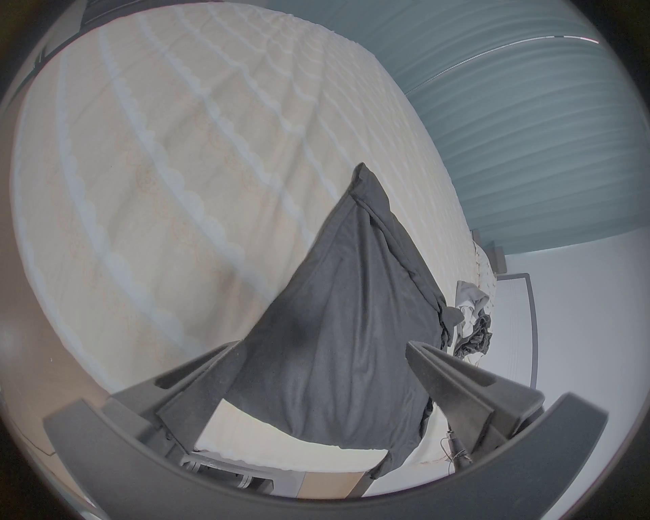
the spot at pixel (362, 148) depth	286 mm
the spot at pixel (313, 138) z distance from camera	211 mm
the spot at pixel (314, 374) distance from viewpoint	163 mm
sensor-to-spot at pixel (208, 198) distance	129 mm
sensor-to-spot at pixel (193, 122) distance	119 mm
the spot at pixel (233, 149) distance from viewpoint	145 mm
